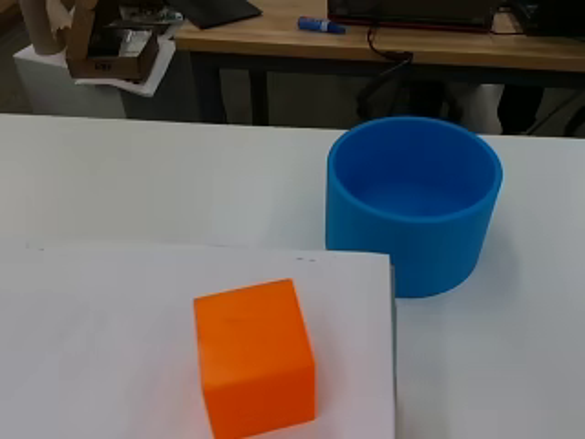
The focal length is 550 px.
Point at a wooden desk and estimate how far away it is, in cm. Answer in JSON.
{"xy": [275, 39], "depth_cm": 122.0}
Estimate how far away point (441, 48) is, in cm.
117.7
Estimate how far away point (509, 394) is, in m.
0.470
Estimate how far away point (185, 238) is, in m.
0.613
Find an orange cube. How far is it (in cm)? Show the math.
Position in the image: (256, 357)
Edge pixels: (200, 372), (311, 346)
Span in the image = √((311 - 200)² + (372 - 346)²) = 114 px
Real span ≈ 5.0 cm
Depth = focal length × real span / span in the image = 550 × 5.0 / 114 = 24.1 cm
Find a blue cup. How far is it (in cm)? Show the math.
Position in the image: (417, 196)
Edge pixels: (414, 117), (414, 297)
Span in the image = 297 - 117 = 180 px
Real span ≈ 19.1 cm
Depth = focal length × real span / span in the image = 550 × 19.1 / 180 = 58.4 cm
